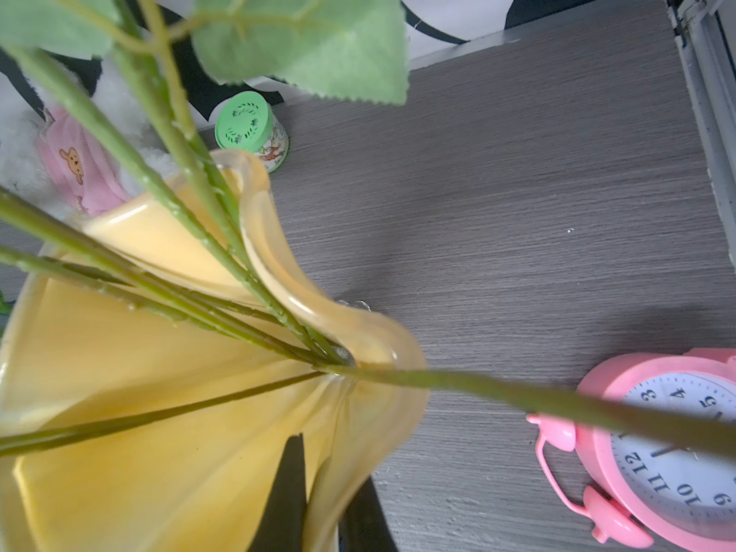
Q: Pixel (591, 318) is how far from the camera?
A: 26.0 centimetres, roughly.
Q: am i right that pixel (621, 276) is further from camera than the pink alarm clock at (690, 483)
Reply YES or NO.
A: YES
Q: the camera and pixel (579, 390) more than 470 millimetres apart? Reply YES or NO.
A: NO
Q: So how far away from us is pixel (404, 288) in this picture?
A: It's about 30.2 centimetres away.
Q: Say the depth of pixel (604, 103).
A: I'd say 29.4 centimetres.
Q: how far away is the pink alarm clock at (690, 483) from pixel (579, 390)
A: Approximately 6.7 centimetres.
